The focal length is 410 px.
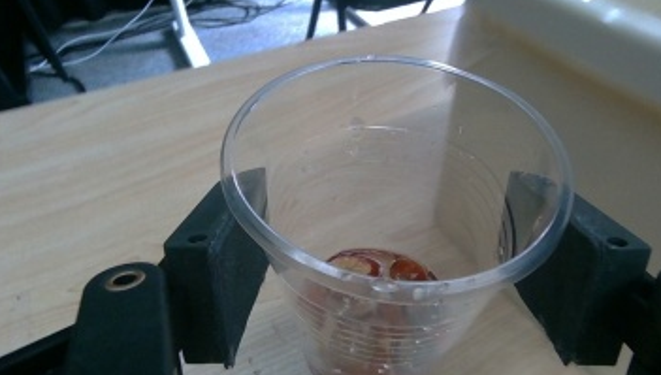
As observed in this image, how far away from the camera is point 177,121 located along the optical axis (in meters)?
0.321

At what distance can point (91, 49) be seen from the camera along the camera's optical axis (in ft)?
5.350

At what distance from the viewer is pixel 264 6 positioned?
6.224 ft

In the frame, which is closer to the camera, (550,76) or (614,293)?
(614,293)

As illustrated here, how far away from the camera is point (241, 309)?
0.086 metres

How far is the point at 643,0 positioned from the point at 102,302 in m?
0.280

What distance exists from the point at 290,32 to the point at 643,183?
1732 millimetres

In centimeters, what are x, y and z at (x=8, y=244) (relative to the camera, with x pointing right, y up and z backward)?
(-18.6, -3.3, -24.3)

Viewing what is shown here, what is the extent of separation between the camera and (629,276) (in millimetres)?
69

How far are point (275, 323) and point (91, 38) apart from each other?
6.083ft

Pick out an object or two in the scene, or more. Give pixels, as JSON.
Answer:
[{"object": "clear plastic cup", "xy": [402, 336]}]

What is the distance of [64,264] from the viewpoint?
23.3cm

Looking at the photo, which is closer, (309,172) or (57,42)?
(309,172)

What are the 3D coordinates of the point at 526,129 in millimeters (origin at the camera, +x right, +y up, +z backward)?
(45, 14, -92)

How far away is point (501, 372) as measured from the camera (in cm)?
18.4

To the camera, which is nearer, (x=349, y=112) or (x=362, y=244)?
(x=349, y=112)

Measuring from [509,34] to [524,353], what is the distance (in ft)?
0.472

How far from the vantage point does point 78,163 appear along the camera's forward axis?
11.43 inches
